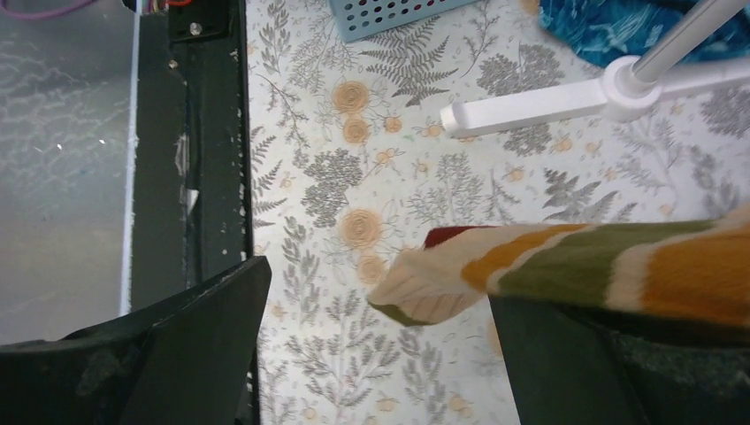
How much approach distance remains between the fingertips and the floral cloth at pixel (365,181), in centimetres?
19.7 cm from the fingertips.
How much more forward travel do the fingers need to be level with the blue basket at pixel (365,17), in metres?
About 0.337 m, forward only.
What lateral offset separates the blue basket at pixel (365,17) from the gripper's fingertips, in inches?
For the blue basket at pixel (365,17): 0.5 in to the left.
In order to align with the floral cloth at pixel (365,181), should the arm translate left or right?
That's left.
